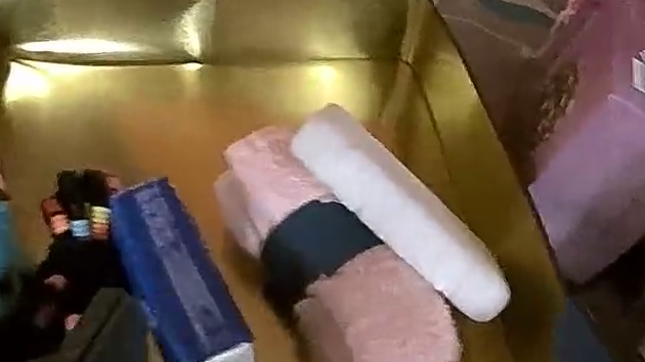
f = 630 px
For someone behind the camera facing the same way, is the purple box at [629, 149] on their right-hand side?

yes

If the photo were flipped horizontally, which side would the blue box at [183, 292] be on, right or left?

right

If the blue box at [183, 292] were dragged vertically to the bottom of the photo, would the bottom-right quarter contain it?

no

